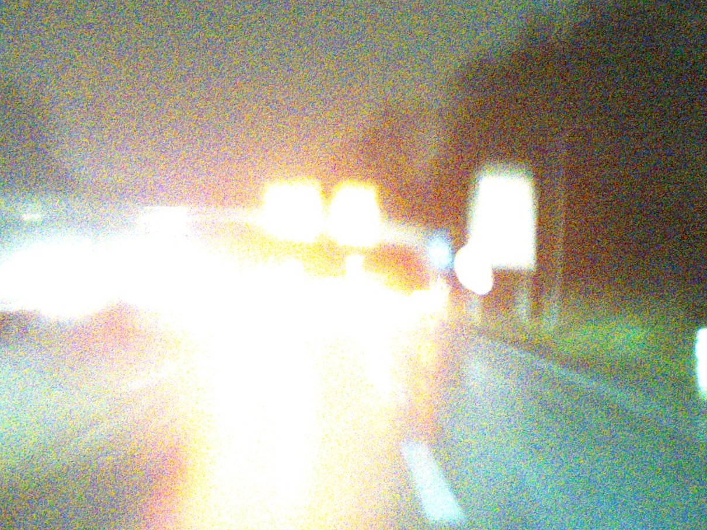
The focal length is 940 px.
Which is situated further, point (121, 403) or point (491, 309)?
point (491, 309)

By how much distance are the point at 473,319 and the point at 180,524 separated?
31.7 metres

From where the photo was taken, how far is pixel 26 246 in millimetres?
24605

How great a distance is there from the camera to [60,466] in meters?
7.95

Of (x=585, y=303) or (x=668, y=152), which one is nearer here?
(x=668, y=152)

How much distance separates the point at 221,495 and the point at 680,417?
21.2 ft

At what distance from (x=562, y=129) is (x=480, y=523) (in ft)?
71.3

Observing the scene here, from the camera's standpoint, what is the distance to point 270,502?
6690mm

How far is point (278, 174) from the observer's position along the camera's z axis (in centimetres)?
7776

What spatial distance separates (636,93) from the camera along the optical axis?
24.6m

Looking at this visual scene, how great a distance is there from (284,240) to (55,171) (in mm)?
53152

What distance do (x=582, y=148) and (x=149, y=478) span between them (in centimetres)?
2077

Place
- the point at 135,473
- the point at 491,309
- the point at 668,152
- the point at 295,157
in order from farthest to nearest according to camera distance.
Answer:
the point at 295,157 > the point at 491,309 > the point at 668,152 > the point at 135,473

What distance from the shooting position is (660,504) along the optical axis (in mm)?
6548

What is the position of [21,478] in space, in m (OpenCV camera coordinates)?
(-2.58, 1.58, 7.44)

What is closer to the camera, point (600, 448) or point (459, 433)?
point (600, 448)

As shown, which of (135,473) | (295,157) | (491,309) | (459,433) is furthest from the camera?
(295,157)

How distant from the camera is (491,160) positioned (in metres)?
37.0

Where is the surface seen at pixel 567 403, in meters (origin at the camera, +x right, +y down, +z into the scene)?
(2.83, 1.75, 12.36)

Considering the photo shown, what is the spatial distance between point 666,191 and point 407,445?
16434 millimetres

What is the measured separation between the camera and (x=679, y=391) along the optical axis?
538 inches

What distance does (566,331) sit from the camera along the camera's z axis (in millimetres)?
28178

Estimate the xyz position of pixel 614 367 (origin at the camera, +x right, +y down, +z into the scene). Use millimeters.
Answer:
(4983, 1859, 17747)
